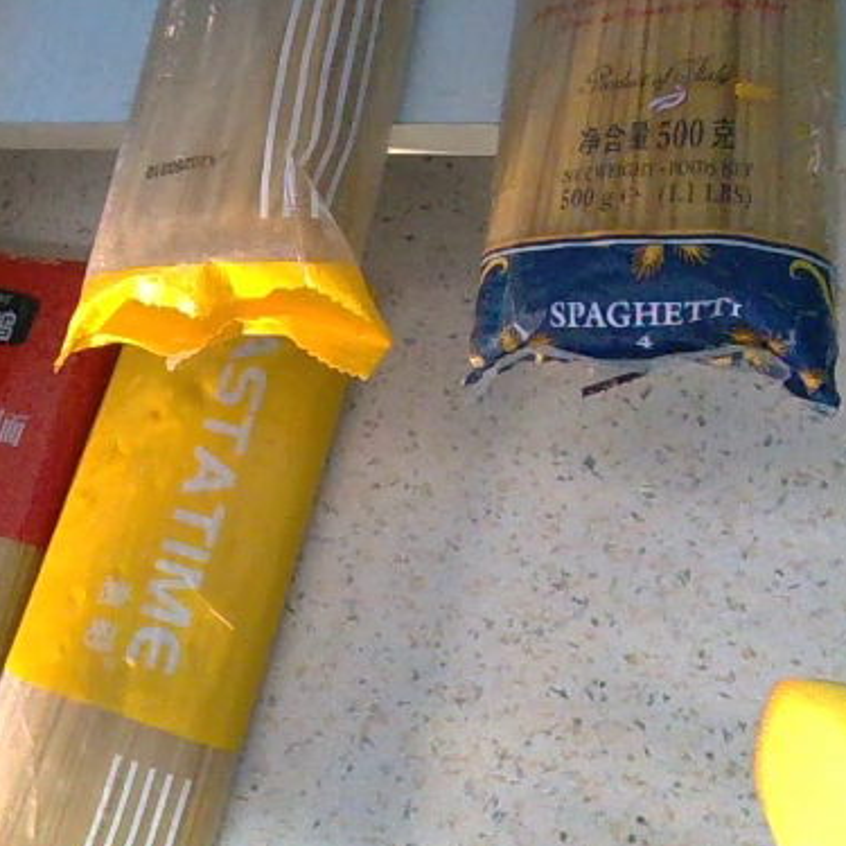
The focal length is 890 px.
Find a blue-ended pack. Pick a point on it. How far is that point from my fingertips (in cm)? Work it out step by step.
Where the fingertips would meet: at (336, 729), depth: about 9.3 cm
Blue-ended pack: at (659, 145), depth: about 19.7 cm
Ahead = object depth - fingertip depth = 19.7 - 9.3 = 10.4 cm
Right of the fingertips: about 7.4 cm
Down from the fingertips: about -9.2 cm
Straight-line distance = sqrt(ahead^2 + right^2 + down^2) = sqrt(10.4^2 + 7.4^2 + (-9.2)^2) = 15.7 cm
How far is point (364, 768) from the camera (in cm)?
26.1
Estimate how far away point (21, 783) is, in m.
0.26
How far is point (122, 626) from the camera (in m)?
0.27
